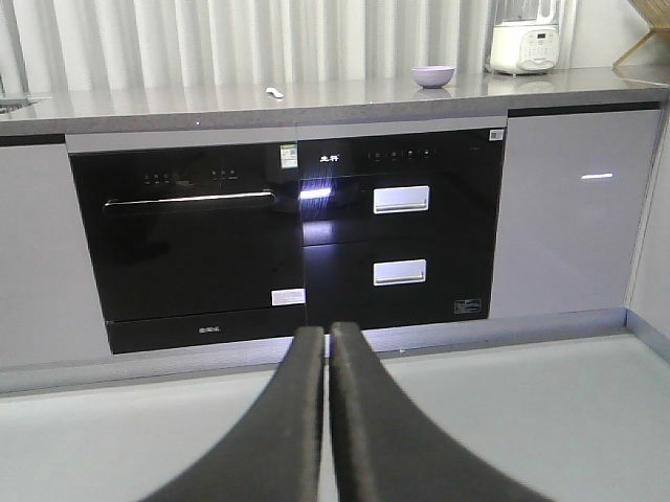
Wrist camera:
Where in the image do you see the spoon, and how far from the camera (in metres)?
Not in this picture

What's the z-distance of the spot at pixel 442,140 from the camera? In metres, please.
Roughly 1.44 metres

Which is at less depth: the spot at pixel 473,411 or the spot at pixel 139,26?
The spot at pixel 473,411

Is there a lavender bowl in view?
Yes

